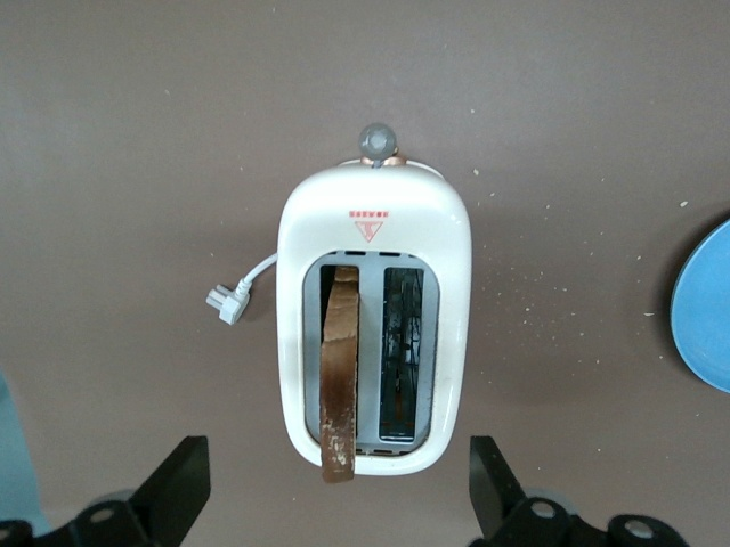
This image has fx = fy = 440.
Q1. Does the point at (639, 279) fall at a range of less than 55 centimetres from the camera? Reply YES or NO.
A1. YES

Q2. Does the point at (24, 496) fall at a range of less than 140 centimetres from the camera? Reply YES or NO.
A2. YES

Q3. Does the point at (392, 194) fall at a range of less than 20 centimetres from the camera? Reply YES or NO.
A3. NO

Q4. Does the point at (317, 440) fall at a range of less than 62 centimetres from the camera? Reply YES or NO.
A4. YES

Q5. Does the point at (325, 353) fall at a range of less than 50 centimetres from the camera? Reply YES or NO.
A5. YES

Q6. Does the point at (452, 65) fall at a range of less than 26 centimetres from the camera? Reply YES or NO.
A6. NO

